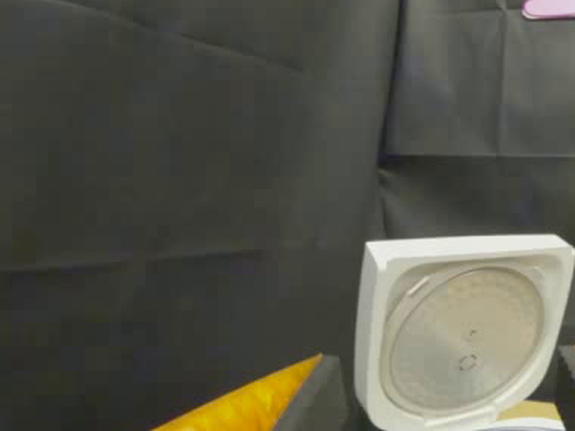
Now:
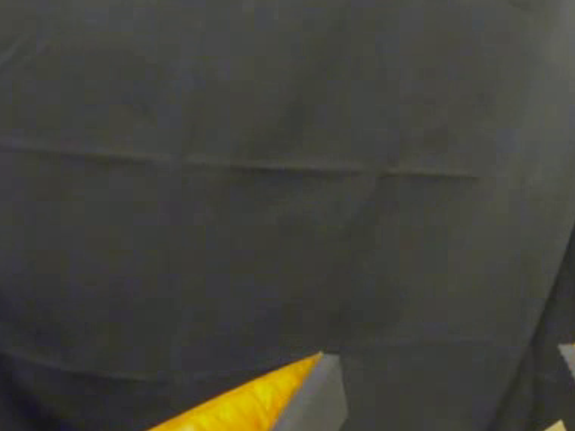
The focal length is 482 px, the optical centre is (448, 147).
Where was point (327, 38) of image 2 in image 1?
[63, 126]
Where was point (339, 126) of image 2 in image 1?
[90, 217]
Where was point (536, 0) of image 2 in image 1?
[302, 53]
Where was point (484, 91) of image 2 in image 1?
[248, 159]
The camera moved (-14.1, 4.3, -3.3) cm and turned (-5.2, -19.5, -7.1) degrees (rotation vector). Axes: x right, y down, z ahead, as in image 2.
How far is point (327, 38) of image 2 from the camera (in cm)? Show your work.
Match in image 1: (63, 126)
Lens distortion: too large to triangulate
Depth by eye ≈ 68.3 cm
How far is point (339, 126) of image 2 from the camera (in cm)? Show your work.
Match in image 1: (90, 217)
Lens distortion: too large to triangulate
Depth by eye ≈ 73.0 cm
